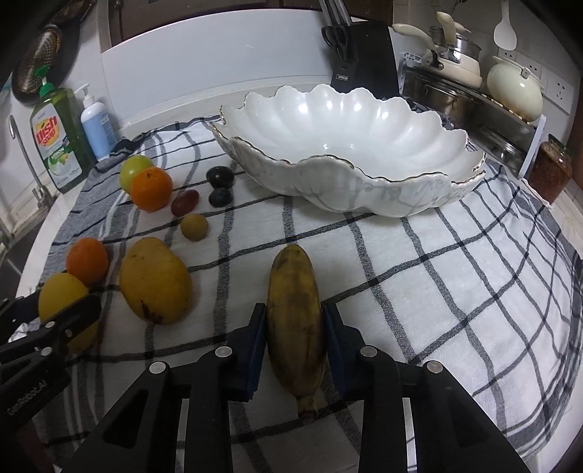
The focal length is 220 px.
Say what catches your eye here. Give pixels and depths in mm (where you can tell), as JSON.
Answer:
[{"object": "brown-spotted banana", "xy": [295, 317], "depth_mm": 103}, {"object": "white scalloped bowl", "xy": [364, 182], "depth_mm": 116}, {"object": "jar", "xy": [548, 175]}]

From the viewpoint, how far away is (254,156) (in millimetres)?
131

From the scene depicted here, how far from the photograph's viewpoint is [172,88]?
1.089ft

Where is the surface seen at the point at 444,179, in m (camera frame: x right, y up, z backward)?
(0.087, 0.041, -0.105)

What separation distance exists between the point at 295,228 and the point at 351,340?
0.11 meters

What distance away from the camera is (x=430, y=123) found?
9.06 inches

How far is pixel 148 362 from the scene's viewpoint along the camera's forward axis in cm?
10.9

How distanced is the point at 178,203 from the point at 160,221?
0.091 ft

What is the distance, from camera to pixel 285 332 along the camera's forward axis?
0.10 metres

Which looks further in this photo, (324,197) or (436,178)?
(324,197)

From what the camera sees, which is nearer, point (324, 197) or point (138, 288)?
point (138, 288)

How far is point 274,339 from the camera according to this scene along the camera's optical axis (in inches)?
3.95

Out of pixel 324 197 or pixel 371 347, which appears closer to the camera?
pixel 371 347

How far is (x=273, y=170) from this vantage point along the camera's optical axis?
0.14 m

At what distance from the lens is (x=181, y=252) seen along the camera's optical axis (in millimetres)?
165

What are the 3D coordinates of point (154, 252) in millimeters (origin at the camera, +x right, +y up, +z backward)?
(-92, -1, -126)

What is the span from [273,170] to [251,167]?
0.068 feet

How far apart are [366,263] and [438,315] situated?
0.07 metres
